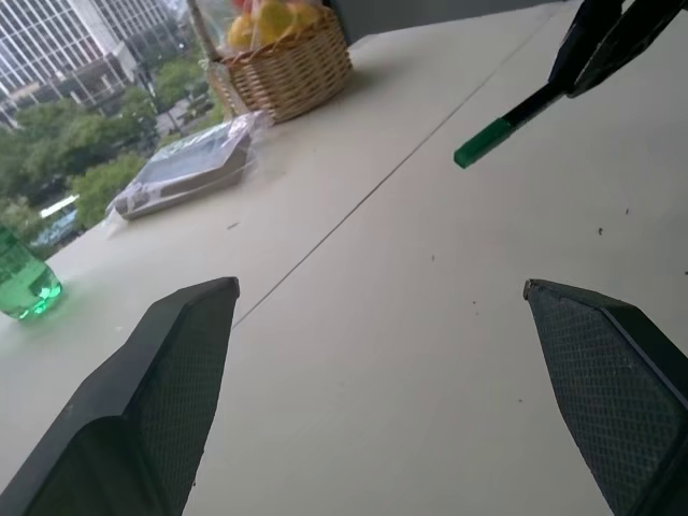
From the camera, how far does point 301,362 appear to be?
0.818 ft

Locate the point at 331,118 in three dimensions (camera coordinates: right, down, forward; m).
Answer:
(-0.015, -0.176, 0.524)

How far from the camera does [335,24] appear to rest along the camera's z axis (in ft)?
1.884

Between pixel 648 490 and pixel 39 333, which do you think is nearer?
pixel 648 490

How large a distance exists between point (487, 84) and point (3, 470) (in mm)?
531

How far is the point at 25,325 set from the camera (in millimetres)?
434

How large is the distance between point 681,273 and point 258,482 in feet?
0.761

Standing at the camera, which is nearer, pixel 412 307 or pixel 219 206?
pixel 412 307

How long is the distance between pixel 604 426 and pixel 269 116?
21.85 inches

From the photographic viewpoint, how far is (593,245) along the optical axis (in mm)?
239

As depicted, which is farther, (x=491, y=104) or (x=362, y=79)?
(x=362, y=79)

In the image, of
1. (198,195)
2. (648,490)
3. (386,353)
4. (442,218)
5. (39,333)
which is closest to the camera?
(648,490)

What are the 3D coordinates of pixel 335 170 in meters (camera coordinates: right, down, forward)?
(-0.008, -0.090, 0.421)

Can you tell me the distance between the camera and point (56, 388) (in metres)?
0.323

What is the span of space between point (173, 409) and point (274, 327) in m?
0.215

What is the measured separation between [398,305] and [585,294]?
174mm

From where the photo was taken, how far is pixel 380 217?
13.12 inches

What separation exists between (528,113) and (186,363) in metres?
0.192

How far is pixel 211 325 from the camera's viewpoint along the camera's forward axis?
84 mm

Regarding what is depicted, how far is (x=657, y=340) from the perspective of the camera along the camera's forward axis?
68 mm

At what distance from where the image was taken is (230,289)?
0.312ft

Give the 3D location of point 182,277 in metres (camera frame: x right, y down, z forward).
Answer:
(-0.143, 0.015, 0.372)

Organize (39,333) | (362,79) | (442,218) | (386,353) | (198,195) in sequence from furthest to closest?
1. (362,79)
2. (198,195)
3. (39,333)
4. (442,218)
5. (386,353)
